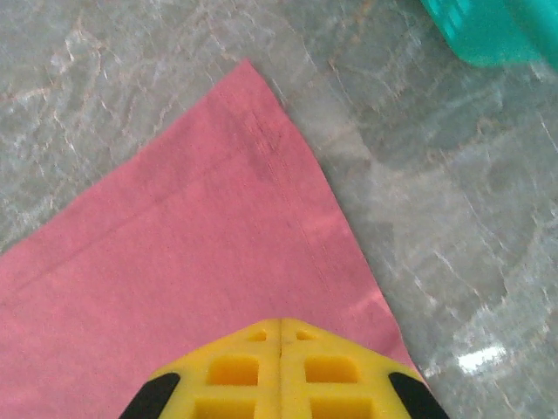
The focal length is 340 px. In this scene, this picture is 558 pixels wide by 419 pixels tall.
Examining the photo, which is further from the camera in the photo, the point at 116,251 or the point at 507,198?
the point at 116,251

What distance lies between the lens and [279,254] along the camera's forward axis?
0.520 ft

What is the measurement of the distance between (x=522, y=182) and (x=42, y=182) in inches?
8.96

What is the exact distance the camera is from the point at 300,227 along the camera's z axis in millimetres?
156

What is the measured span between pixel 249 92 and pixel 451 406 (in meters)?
0.168

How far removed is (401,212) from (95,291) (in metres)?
0.157

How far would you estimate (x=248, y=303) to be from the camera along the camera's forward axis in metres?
0.163

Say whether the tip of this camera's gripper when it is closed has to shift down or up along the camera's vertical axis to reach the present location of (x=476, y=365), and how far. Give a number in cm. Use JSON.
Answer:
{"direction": "down", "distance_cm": 3.5}

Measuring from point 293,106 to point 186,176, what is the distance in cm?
6.0

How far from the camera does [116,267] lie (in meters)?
0.172

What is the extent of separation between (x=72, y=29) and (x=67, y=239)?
10.5 cm

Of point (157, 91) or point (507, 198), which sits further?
point (157, 91)

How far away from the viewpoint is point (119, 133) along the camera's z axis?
16.7 cm

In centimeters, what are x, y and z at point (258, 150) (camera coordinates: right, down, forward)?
(-1.1, -2.6, 15.6)

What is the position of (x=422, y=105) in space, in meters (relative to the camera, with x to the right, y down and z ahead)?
(0.059, -0.043, 0.144)

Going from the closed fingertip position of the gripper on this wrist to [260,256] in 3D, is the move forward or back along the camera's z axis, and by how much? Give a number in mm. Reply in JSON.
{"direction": "forward", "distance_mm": 67}

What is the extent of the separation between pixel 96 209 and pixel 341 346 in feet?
0.486

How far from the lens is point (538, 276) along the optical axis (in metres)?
0.142

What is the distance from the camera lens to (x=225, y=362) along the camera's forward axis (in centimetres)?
7.1

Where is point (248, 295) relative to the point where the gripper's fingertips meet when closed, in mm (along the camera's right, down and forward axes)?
(-17, 7, 69)

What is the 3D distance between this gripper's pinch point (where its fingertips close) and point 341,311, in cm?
6.9

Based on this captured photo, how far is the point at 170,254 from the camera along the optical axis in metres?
0.167

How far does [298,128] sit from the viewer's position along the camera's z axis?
6.02 inches

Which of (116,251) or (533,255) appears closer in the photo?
(533,255)

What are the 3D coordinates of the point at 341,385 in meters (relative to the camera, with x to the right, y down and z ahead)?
(0.010, 0.032, 0.060)
